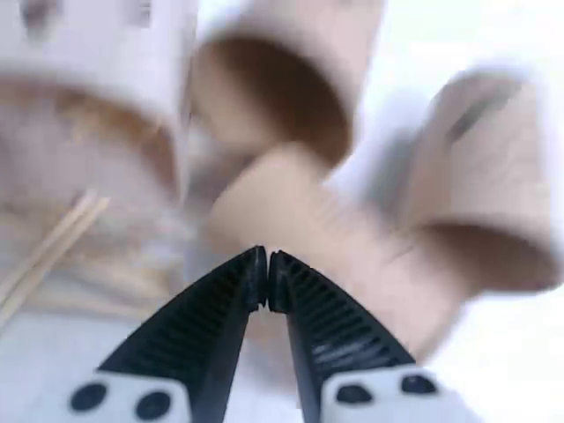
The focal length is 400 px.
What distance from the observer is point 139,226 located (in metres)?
0.186

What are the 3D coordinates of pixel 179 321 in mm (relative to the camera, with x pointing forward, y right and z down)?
(96, -23, 28)

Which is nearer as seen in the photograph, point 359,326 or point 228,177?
point 359,326

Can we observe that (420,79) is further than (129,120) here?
Yes

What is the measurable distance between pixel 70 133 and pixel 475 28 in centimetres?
25.2

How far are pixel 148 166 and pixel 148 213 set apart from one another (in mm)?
23

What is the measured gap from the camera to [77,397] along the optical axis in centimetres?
7.2

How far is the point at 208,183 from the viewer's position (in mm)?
197

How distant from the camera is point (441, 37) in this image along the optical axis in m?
0.256

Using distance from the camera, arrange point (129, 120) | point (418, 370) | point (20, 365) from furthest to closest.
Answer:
point (129, 120) > point (20, 365) > point (418, 370)

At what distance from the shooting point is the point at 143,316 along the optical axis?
0.174m

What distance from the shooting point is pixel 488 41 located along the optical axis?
0.262m

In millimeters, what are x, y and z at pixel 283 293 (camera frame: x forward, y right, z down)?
(115, 2, 25)

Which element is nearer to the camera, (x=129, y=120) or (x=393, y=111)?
(x=129, y=120)

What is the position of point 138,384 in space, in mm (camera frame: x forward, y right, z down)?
(75, -26, 33)

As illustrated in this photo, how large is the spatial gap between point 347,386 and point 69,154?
0.166 metres

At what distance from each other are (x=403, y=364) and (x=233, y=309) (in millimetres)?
42

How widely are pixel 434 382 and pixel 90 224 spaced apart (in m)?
0.157

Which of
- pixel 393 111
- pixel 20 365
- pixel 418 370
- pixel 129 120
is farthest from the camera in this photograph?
pixel 393 111

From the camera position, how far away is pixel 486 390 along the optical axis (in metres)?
0.192

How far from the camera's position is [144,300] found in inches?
6.93

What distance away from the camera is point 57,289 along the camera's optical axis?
172 millimetres

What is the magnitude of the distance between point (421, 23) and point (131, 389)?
264 millimetres
